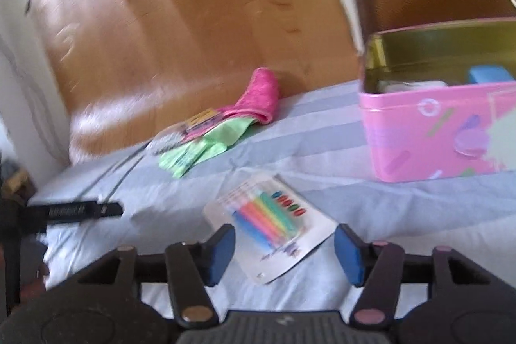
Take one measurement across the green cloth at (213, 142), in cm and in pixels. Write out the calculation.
True size ≈ 14.6 cm
Edge pixels: (164, 169), (255, 120)
Size in the image = √((255 − 164)² + (169 − 120)²) = 103 px
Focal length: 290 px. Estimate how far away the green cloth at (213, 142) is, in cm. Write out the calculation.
Depth = focal length × true size / size in the image = 290 × 14.6 / 103 = 41.1 cm
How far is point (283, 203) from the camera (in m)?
0.239
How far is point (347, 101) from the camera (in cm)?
39.9
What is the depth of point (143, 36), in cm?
55.4
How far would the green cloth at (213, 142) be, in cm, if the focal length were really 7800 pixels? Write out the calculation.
Depth = focal length × true size / size in the image = 7800 × 14.6 / 103 = 1105.6 cm
